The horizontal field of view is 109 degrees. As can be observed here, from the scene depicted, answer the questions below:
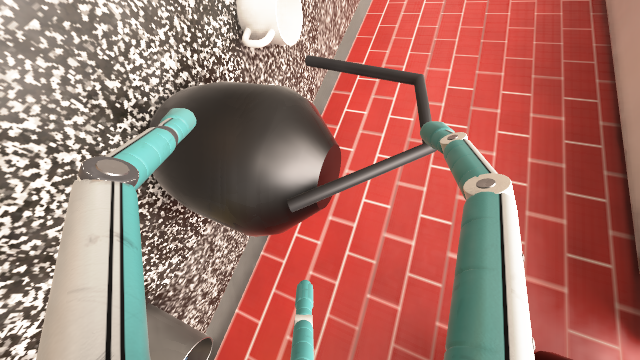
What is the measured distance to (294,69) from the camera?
59.5 centimetres

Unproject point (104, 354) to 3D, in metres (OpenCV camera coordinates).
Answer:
(-0.037, 0.030, 0.039)

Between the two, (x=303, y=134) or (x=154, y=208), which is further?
(x=154, y=208)

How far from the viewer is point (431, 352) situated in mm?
477

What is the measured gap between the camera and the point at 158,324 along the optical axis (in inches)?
12.88

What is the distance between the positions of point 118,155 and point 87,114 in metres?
0.245

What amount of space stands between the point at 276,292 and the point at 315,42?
69.3 centimetres

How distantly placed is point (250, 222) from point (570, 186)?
74.0 cm

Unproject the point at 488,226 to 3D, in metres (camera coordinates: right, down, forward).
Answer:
(0.048, 0.013, 0.066)

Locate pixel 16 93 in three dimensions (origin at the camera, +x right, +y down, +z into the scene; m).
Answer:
(-0.260, -0.074, 0.198)

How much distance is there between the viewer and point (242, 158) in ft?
0.782

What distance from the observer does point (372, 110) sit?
0.771m

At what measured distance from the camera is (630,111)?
0.561 meters

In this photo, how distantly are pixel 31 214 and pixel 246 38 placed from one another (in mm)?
348

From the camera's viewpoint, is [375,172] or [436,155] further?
[436,155]

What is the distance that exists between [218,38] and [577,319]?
83.6 centimetres

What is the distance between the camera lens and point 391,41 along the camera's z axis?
893mm

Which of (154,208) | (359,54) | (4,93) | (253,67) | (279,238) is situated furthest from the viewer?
(359,54)

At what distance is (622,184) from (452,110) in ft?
1.337

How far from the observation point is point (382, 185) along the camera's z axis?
65.2 cm

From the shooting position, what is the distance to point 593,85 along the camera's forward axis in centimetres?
65.0

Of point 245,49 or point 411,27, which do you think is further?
point 411,27

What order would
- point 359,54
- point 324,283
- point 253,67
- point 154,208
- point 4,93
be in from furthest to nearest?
point 359,54, point 324,283, point 253,67, point 154,208, point 4,93
